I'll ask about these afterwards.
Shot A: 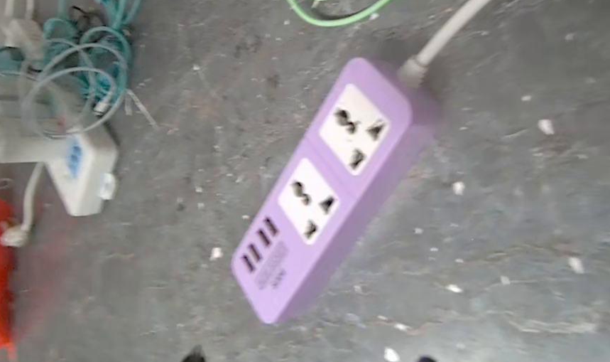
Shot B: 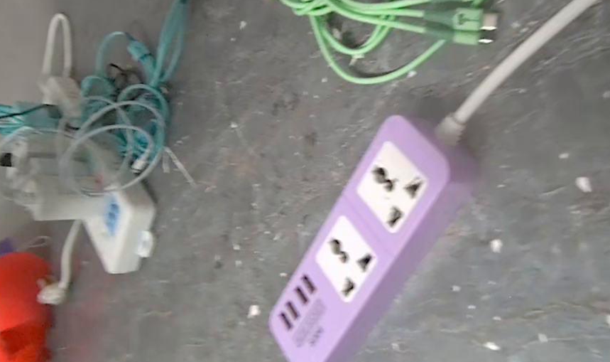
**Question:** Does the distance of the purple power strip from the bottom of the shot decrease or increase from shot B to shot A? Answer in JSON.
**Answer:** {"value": "increase"}

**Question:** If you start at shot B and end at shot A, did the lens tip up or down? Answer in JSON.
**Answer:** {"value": "down"}

